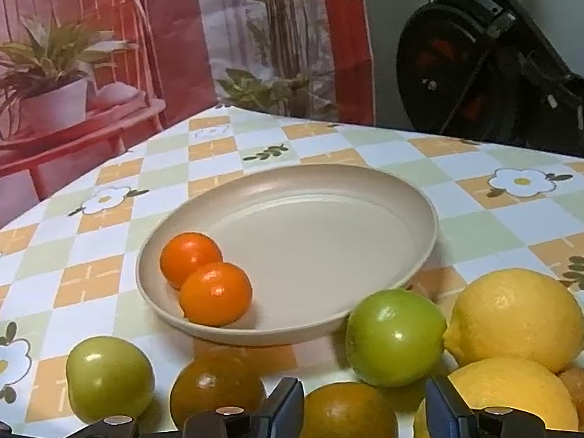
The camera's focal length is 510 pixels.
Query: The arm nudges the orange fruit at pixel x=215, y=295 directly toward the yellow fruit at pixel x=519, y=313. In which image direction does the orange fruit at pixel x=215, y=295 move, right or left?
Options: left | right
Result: right
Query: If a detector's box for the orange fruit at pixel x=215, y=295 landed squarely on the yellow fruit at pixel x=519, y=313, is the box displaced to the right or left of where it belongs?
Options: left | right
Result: right
